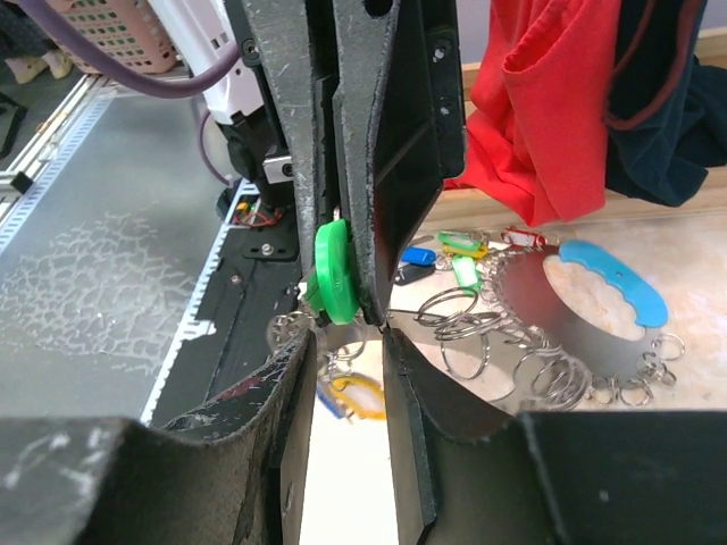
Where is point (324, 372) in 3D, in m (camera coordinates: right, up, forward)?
(-0.038, -0.094, 0.433)

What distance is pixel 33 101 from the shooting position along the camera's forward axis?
2.593 m

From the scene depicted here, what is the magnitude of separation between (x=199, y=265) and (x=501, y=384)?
372mm

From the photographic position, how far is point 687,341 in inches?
14.99

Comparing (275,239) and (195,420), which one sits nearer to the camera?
(195,420)

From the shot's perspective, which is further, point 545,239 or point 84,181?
point 84,181

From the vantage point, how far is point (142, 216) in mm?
613

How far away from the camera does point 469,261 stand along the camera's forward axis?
466 mm

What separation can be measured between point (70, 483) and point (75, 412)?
0.529 m

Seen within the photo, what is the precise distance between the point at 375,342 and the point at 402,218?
312mm

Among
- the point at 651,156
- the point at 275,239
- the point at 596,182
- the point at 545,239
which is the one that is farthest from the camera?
the point at 275,239

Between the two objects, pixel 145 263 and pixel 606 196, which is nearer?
pixel 606 196

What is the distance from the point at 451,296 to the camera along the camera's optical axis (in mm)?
453

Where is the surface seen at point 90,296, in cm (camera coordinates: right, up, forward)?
(-33.9, -2.6, 54.8)

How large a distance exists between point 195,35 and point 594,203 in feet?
1.253

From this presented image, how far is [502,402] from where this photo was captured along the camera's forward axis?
15.15 inches

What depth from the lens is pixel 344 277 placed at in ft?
0.331

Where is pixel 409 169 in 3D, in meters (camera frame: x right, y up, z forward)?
(0.015, 0.036, 0.149)

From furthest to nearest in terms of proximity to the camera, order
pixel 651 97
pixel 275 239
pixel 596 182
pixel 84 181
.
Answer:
pixel 84 181, pixel 275 239, pixel 596 182, pixel 651 97

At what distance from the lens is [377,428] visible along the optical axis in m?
0.396

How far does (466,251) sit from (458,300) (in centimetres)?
5.6

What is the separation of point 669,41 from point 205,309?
1.532 feet

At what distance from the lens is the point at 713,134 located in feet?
1.455
